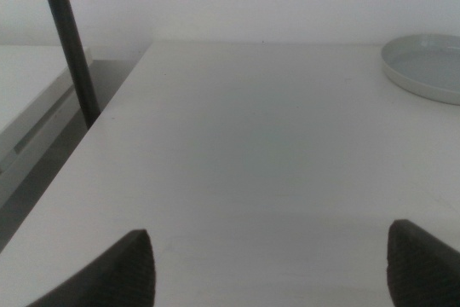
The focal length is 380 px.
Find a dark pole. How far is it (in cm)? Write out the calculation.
Location: (74, 59)
Endpoints: (67, 65), (86, 59)
Span in pixels = sqrt((86 - 67)^2 + (65 - 59)^2) = 20 px
True span: about 2.0 cm
Depth = focal length * true span / span in pixels = 380 * 2.0 / 20 = 38.0 cm
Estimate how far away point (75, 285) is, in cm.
8.3
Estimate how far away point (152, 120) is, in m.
0.424
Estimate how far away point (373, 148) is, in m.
0.380
